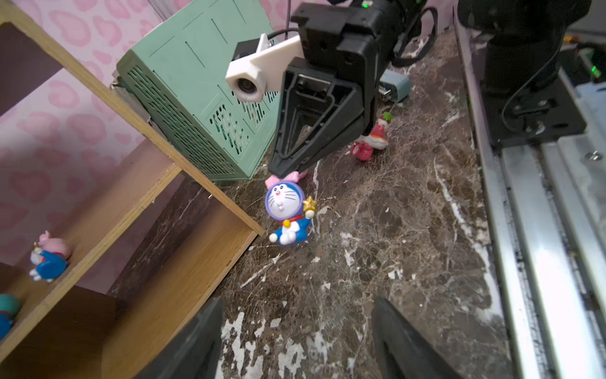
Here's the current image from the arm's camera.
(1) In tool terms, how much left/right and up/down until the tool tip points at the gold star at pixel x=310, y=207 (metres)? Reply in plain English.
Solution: Needs 0.010 m right and 0.011 m up to point at the gold star at pixel x=310, y=207.
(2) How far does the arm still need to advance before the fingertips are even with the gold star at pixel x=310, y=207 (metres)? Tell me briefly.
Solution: 0.064 m.
